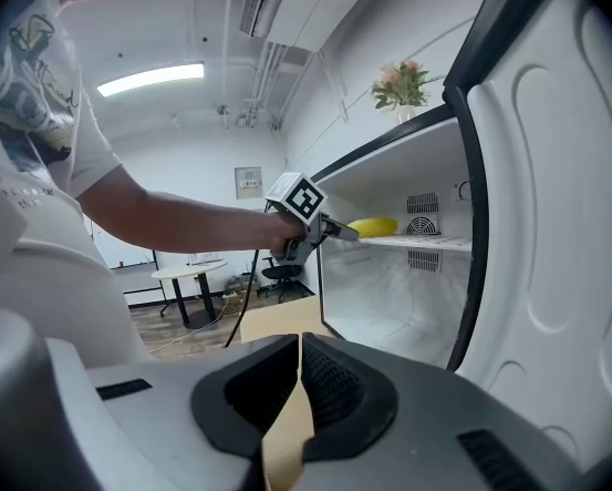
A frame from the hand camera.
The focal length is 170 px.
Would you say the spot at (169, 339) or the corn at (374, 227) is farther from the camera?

spot at (169, 339)

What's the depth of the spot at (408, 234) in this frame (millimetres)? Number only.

411

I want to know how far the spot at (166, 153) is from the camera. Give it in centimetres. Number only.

213

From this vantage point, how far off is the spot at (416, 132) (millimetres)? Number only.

176

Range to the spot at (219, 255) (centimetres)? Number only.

214

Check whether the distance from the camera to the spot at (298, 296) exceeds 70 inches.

Yes.

